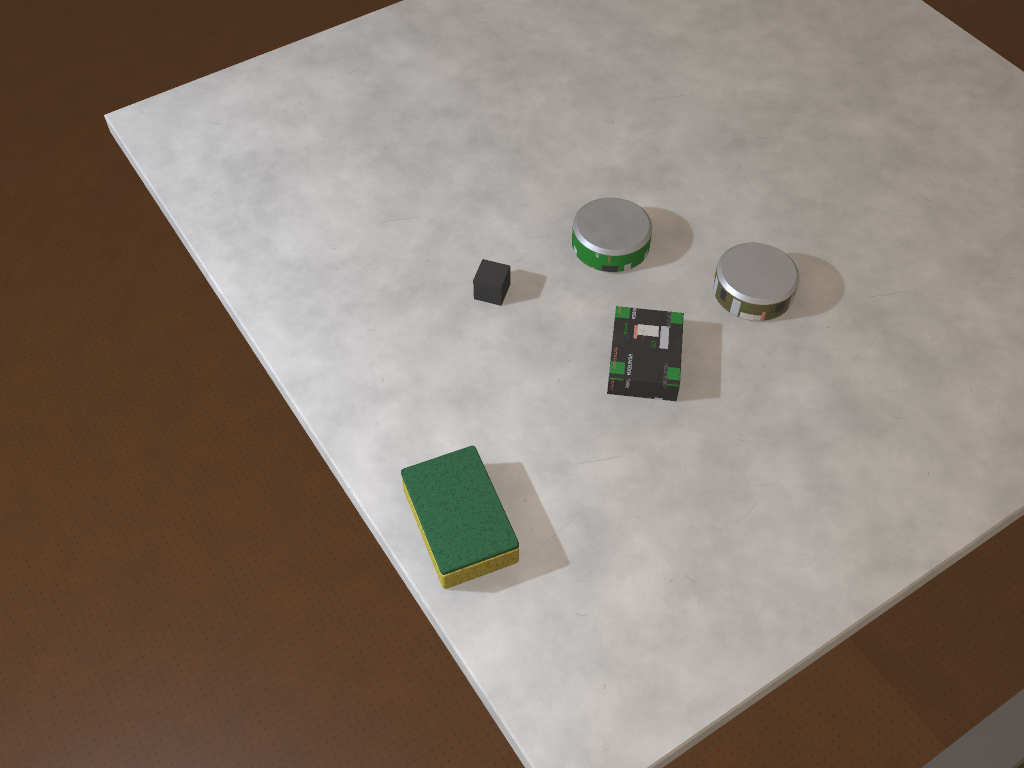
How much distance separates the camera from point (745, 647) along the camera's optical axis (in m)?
0.939

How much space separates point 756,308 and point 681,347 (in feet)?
0.321

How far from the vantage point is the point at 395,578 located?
1.861 m

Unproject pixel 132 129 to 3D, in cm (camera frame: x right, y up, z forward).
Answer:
(-45.1, 30.3, 131.5)

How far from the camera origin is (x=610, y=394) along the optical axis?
109.2cm

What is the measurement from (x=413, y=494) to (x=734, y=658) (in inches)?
12.22

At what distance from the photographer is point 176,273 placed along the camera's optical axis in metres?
2.257

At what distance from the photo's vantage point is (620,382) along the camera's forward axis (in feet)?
3.519

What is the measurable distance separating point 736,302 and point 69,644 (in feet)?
4.135

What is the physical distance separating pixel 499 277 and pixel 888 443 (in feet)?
1.368

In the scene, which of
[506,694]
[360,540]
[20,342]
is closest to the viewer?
[506,694]

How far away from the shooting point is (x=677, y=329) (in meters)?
1.102

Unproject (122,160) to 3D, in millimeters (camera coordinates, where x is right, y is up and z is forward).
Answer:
(-863, 495, 2450)

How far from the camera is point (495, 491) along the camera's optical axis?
3.240 feet

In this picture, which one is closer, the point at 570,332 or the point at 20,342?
the point at 570,332

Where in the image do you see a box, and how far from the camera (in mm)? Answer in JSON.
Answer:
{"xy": [646, 353], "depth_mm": 1085}

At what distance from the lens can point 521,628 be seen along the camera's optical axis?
37.33 inches

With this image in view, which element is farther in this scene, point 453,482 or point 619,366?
point 619,366
